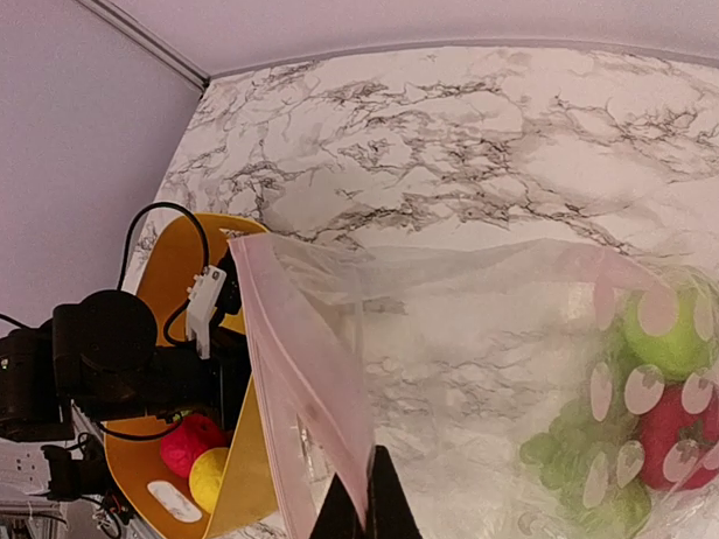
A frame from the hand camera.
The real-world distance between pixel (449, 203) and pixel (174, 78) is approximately 27 inches.
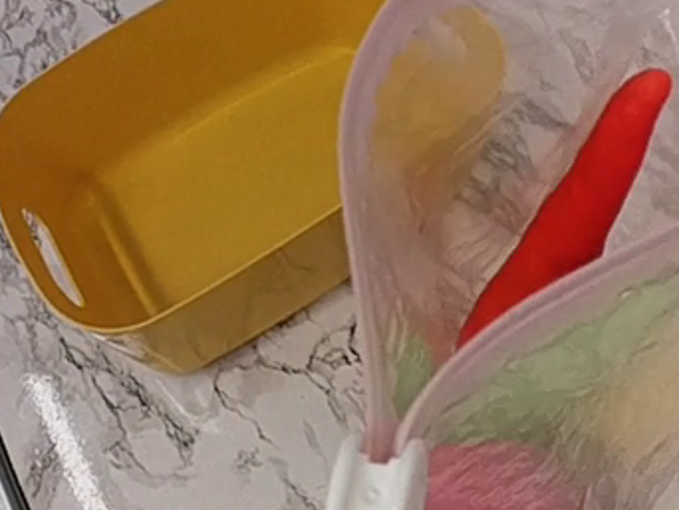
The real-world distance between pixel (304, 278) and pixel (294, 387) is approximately 3 inches.
